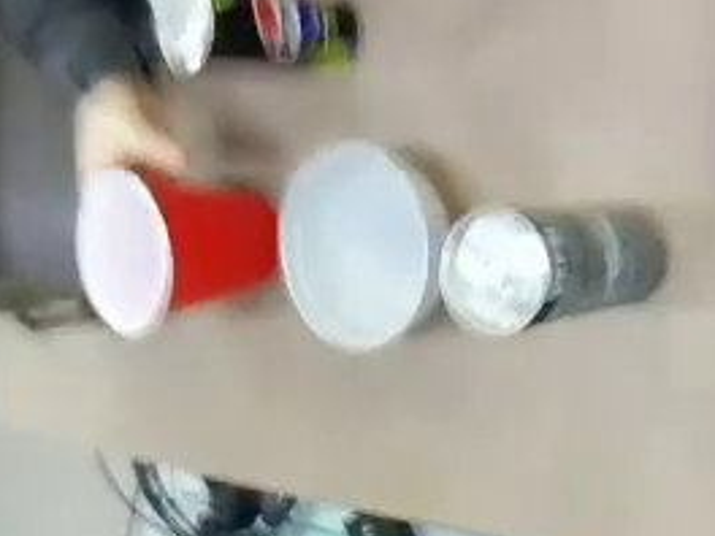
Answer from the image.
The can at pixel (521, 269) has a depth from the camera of 39 cm.
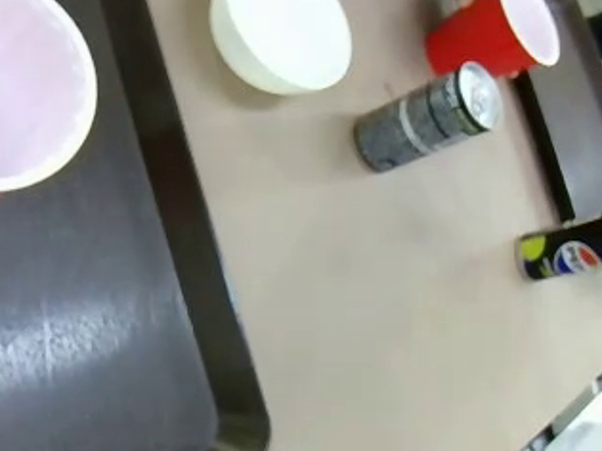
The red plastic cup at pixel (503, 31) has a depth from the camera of 59 cm.
